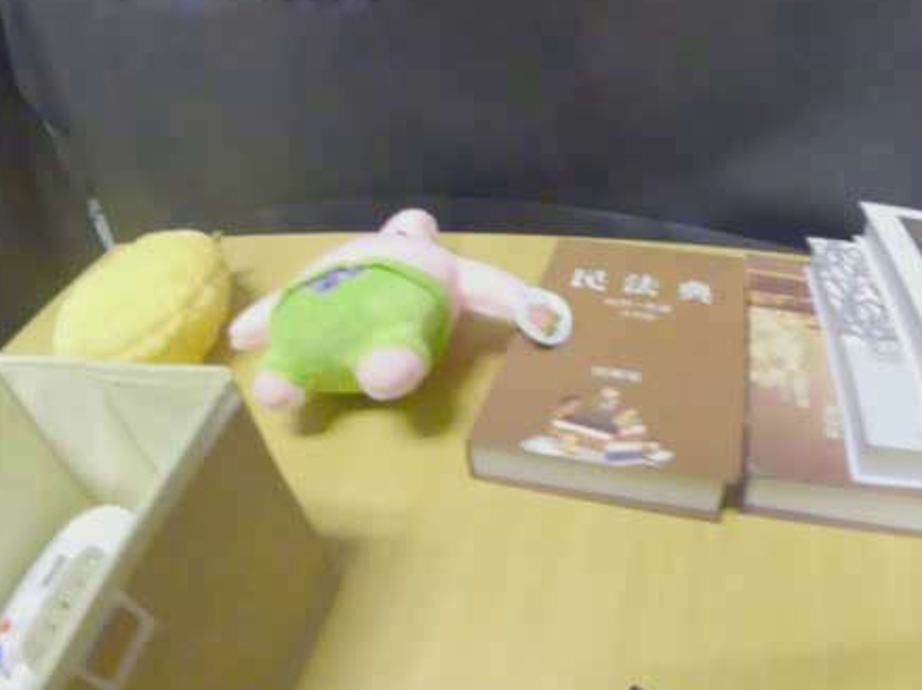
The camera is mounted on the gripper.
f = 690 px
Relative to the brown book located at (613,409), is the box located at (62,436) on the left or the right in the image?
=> Left.
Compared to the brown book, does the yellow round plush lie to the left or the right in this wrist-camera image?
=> Left.
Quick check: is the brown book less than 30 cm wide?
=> Yes.
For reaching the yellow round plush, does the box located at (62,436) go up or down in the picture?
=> Up.
